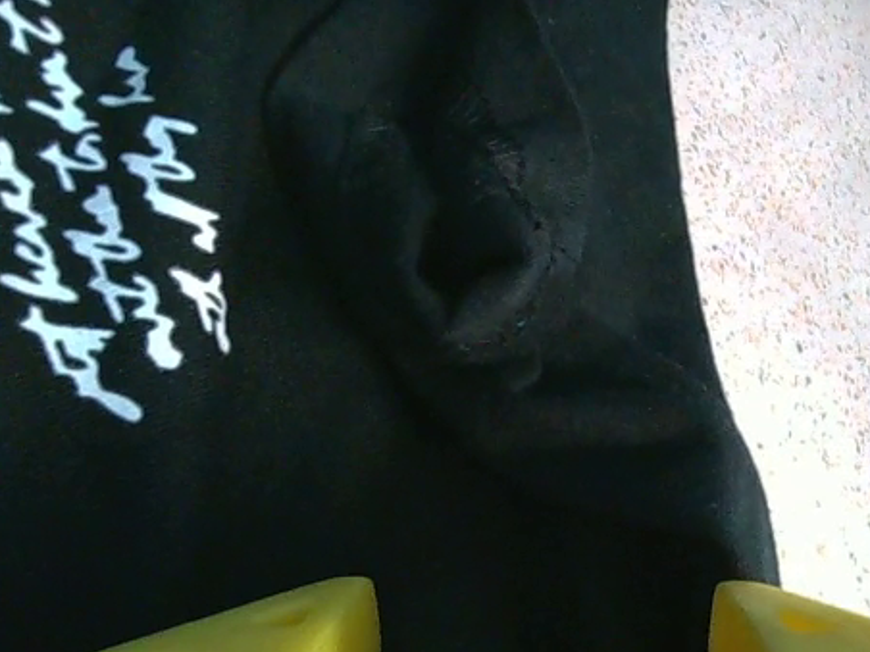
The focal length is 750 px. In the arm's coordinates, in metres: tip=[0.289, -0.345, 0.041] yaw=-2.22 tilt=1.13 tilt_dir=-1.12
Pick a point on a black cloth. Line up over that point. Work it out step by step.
Black cloth: at (308, 283)
Going straight down, the gripper lands at: (428, 633)
Offset right in the picture ≈ -0.027 m
Offset up in the picture ≈ 0.049 m
Picture right, in the arm's axes = (cos(yaw), sin(yaw)) = (cos(-2.22), sin(-2.22)) = (-0.605, -0.797)
Picture up, in the arm's axes = (-sin(yaw), cos(yaw)) = (0.797, -0.605)
Move = offset right * picture right + offset up * picture up = -0.027 * (-0.605, -0.797) + 0.049 * (0.797, -0.605) = (0.055, -0.008) m
Goal = tip + move = (0.289, -0.345) + (0.055, -0.008) = (0.344, -0.353) m
Length of the move = sqrt(0.055^2 + (-0.008)^2) = 0.056 m
Lined up already (within 0.02 m)? 0.056 >= 0.02, so no
